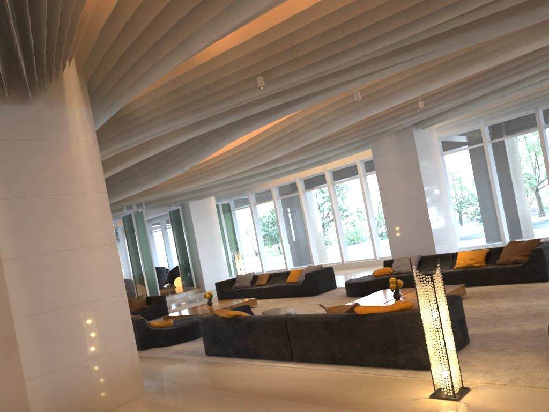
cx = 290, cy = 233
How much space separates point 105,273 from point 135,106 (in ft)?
9.07

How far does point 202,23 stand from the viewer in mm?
4270

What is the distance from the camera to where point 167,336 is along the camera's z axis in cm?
847

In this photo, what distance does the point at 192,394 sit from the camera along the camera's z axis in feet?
17.8

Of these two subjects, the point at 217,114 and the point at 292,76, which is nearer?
the point at 292,76

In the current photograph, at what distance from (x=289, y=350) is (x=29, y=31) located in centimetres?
430

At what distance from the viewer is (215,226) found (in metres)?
18.9

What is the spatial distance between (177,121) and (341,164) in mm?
9641

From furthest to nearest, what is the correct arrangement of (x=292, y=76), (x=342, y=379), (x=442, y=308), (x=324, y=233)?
(x=324, y=233) → (x=292, y=76) → (x=342, y=379) → (x=442, y=308)

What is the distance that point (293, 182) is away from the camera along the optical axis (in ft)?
58.6

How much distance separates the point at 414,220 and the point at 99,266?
8.23 meters

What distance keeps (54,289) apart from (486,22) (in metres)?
5.81

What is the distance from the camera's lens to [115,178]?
12.9 m

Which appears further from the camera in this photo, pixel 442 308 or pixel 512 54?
pixel 512 54

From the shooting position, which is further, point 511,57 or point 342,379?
point 511,57

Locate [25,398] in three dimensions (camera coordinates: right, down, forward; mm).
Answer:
(-2732, 1696, 4893)

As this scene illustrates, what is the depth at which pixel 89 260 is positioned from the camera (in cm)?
548

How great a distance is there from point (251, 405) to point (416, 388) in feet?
5.24

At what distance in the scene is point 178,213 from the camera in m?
18.3

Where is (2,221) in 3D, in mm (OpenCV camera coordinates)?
(-2971, -125, 4895)

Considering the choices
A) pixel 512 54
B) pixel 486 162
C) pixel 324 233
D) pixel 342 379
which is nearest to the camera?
pixel 342 379

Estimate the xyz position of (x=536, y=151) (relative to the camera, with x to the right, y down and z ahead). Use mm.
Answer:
(6288, -2097, 12180)

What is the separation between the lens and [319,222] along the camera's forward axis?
56.9ft
